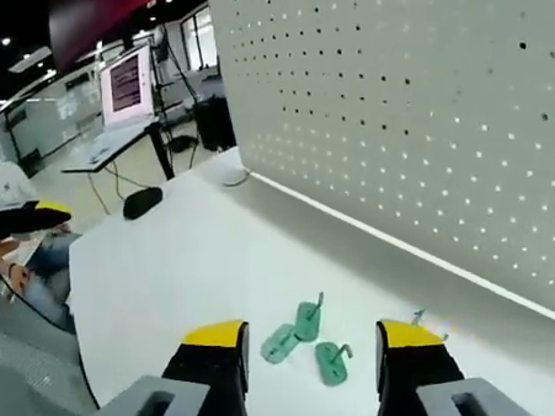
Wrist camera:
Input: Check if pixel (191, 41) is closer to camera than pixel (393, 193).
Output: No
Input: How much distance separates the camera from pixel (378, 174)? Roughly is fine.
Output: 28 centimetres
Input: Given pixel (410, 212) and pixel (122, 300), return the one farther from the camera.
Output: Pixel (122, 300)
